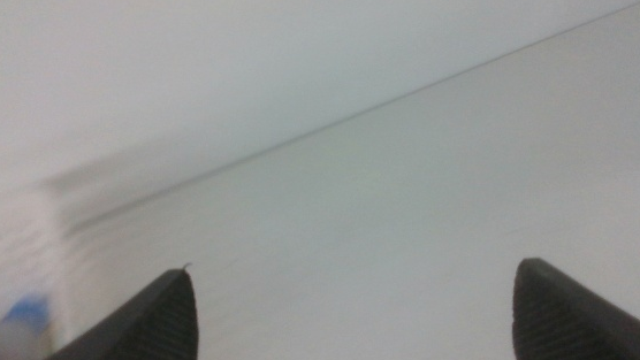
From the lens, pixel x=595, y=311 is about 3.5 inches away.
Comparing pixel x=459, y=106 with pixel x=22, y=4, the object at greater depth is pixel x=459, y=106.
The camera is separated from pixel x=142, y=163 by 21.3 inches.
From the viewpoint of this photo, pixel x=115, y=347 is 3.3 inches away.
Given pixel x=472, y=55 and pixel x=83, y=165, the farther one from the lens is pixel x=472, y=55.
